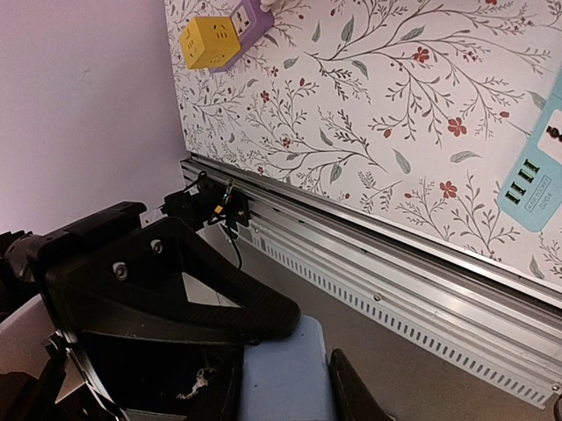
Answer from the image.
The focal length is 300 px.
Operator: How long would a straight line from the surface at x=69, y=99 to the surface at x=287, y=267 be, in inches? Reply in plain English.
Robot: The distance from the surface at x=69, y=99 to the surface at x=287, y=267 is 23.8 inches.
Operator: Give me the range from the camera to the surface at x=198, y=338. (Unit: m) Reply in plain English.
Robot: The surface at x=198, y=338 appears at a camera distance of 0.084 metres.
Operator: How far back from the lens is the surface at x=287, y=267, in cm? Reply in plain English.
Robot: From the viewpoint of this photo, the surface at x=287, y=267 is 54.7 centimetres away.
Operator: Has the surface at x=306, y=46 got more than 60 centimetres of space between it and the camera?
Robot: no
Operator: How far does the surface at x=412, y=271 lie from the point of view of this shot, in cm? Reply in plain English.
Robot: Seen from the camera, the surface at x=412, y=271 lies at a depth of 33.6 centimetres.
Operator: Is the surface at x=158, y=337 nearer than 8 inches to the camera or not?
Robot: yes
